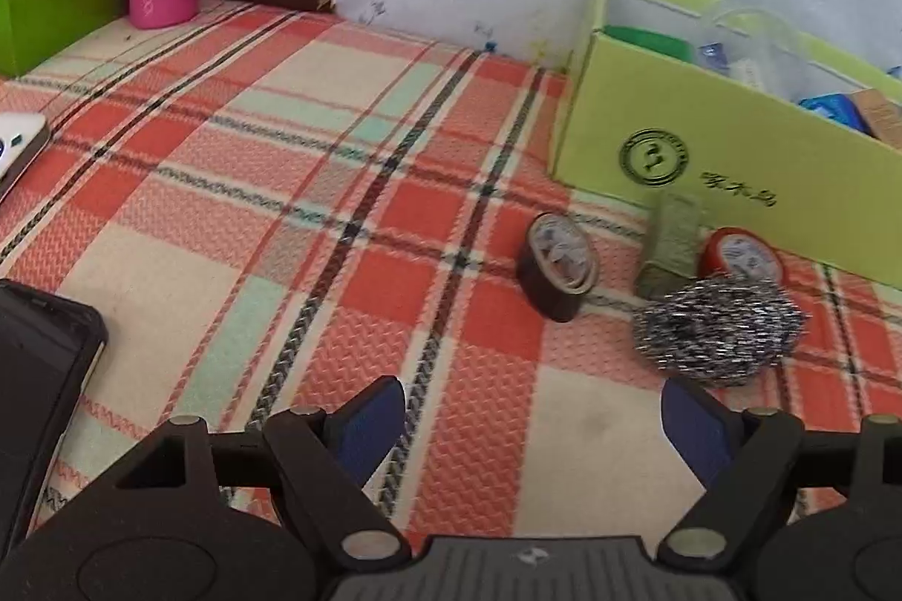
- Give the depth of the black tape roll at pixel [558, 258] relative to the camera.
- Approximately 228 mm.
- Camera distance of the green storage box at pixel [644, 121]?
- Looks like 259 mm.
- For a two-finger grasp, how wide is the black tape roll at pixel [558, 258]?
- Probably around 34 mm.
